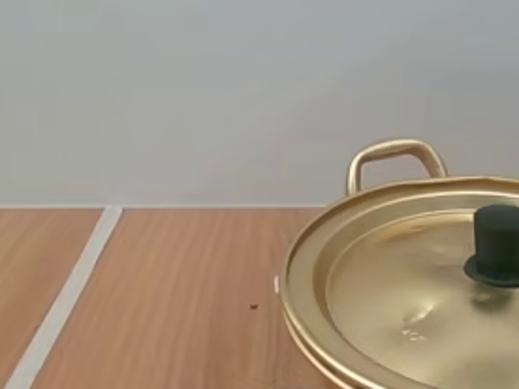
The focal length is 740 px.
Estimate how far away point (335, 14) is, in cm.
43.2
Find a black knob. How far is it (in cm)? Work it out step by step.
Pixel: (499, 262)
Edge pixels: (501, 205), (501, 286)
Size in the image = 286 - 205 = 81 px
Actual size ≈ 3.1 cm
Distance = focal length · actual size / size in the image = 740 · 3.1 / 81 = 28.3 cm
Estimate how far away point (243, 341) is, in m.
0.37
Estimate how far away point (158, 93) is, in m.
0.46
